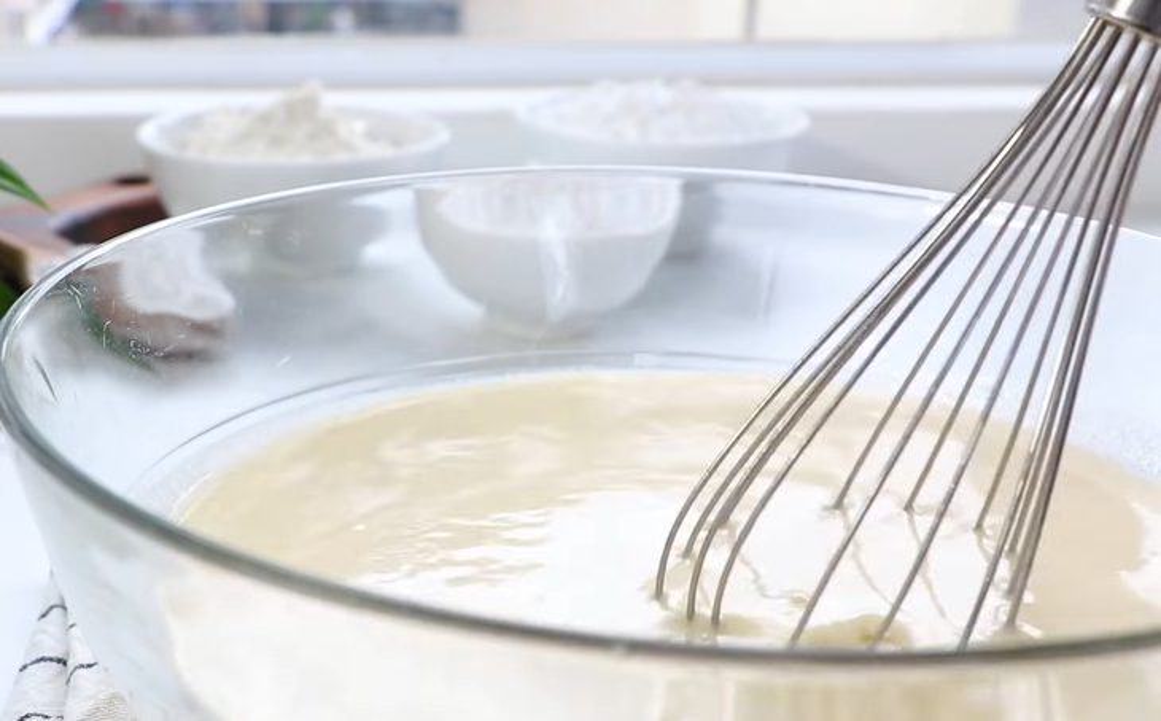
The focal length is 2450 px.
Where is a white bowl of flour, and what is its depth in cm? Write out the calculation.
Position in the image: (280, 147)
Endpoints: (147, 159), (449, 134)
Size in pixels = sqrt((449 - 147)^2 + (159 - 134)^2) = 303 px
True size: about 11.5 cm
Distance from the camera = focal length * true size / size in pixels = 2450 * 11.5 / 303 = 93.0 cm
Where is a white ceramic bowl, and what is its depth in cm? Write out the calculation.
Position in the image: (277, 175)
Endpoints: (150, 172), (446, 144)
Size in pixels = sqrt((446 - 150)^2 + (172 - 144)^2) = 297 px
True size: about 11.2 cm
Distance from the camera = focal length * true size / size in pixels = 2450 * 11.2 / 297 = 92.4 cm
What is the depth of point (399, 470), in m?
0.718
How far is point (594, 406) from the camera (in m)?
0.757
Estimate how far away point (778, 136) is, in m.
0.976
